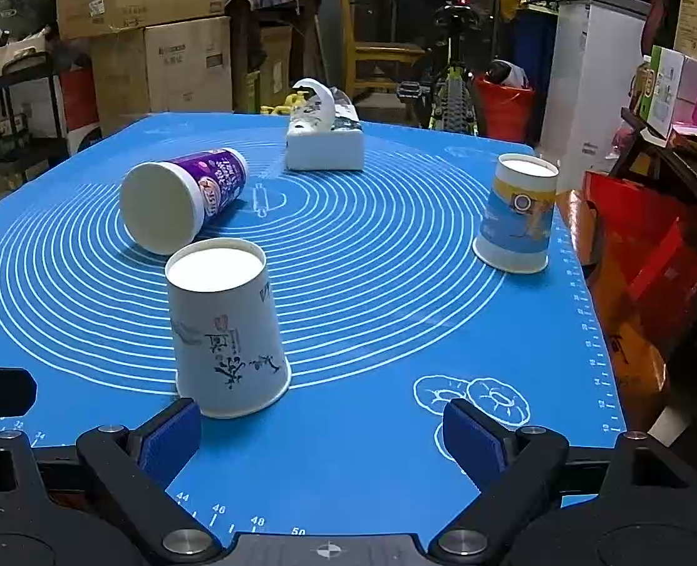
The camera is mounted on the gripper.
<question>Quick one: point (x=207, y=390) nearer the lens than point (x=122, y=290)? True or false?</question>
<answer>true</answer>
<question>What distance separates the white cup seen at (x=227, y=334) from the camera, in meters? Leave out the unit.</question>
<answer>0.219</answer>
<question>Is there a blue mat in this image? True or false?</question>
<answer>true</answer>
